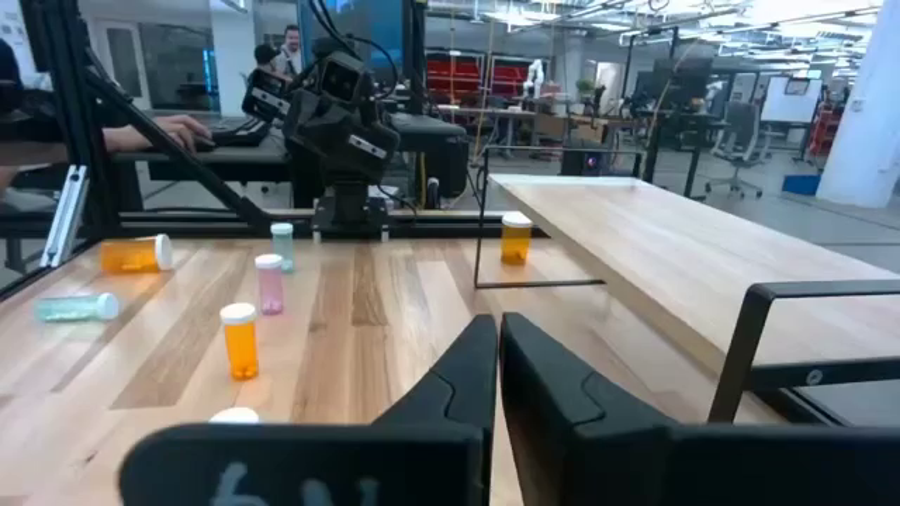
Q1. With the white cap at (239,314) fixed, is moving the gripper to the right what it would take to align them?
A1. no

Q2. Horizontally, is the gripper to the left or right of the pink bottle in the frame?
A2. right

